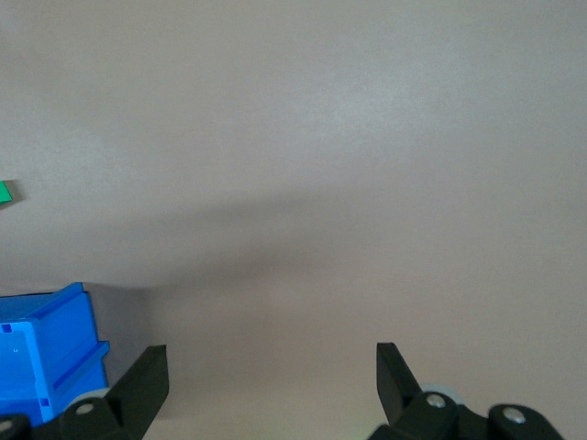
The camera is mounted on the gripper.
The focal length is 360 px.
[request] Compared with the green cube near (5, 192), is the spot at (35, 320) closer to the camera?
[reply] yes
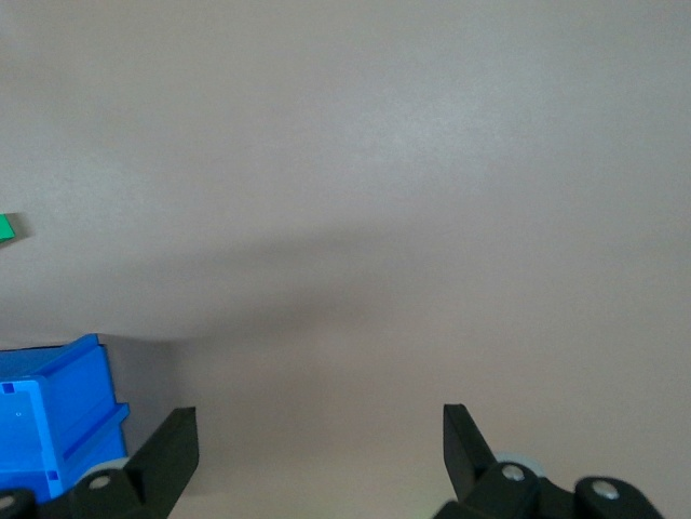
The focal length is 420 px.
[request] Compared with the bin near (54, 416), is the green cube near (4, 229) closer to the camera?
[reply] no
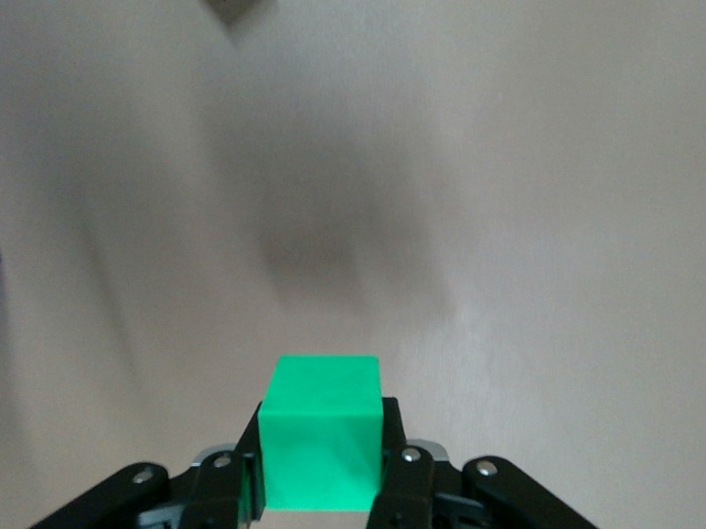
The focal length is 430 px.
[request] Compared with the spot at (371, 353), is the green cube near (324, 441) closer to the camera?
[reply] yes
